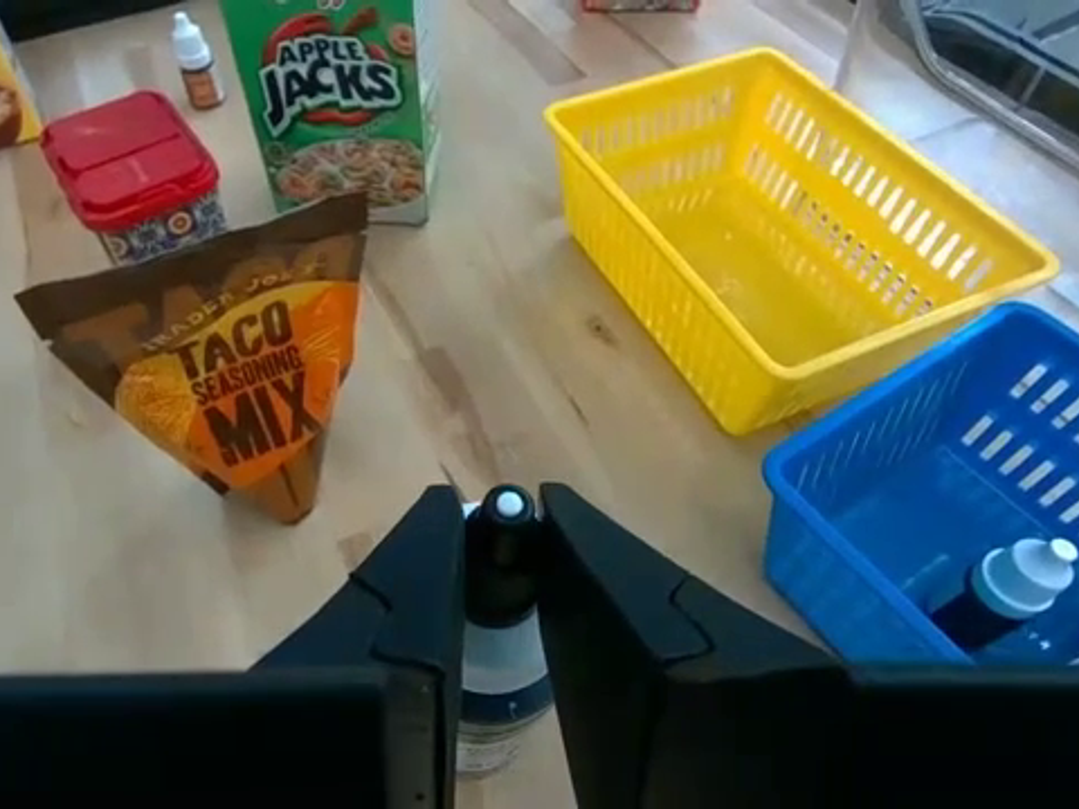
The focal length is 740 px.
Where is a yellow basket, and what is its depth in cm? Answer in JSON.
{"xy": [794, 250], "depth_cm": 31.1}
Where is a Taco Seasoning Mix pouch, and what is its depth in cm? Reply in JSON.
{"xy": [201, 333], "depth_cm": 18.7}
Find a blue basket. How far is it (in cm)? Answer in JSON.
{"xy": [999, 448], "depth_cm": 23.8}
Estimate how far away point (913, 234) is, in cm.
26.8
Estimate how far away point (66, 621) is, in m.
0.233
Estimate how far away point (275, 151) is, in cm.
31.2
